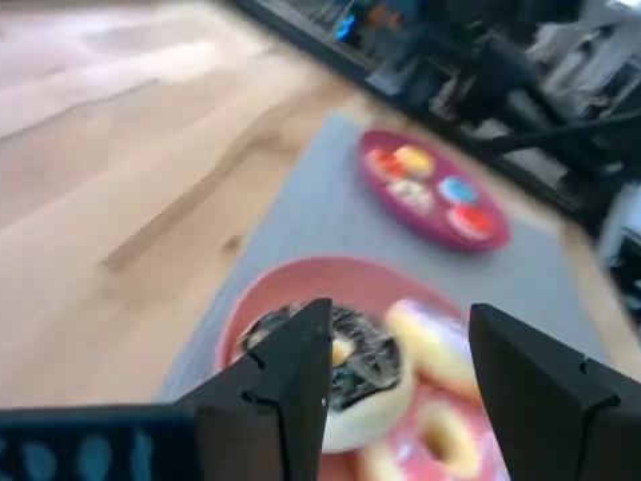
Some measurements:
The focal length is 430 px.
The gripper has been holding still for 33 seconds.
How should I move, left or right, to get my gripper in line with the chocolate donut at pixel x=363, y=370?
Left, no doubt.
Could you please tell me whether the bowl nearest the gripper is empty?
No, the bowl is not empty.
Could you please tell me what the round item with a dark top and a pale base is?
A chocolate-topped donut
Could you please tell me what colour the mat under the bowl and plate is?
The mat is grey.
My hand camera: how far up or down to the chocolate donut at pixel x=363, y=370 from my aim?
Looks like 5.5 centimeters down.
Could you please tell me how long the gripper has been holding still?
The gripper has been holding still for 33 seconds.
